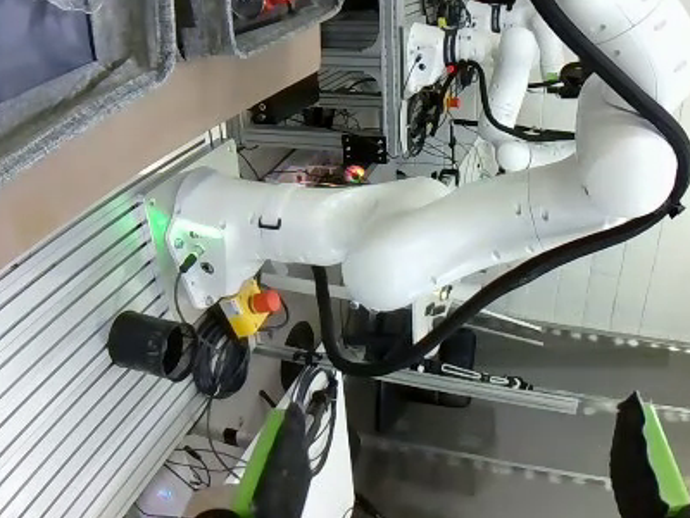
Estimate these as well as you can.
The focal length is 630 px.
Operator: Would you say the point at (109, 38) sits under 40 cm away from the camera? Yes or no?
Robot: No
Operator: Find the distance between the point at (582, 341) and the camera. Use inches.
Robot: 148.5
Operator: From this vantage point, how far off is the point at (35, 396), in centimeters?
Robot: 69.0
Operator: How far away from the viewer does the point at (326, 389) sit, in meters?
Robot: 1.269
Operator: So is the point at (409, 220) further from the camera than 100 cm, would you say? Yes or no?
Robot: No
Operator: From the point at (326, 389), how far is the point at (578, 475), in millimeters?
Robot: 2329
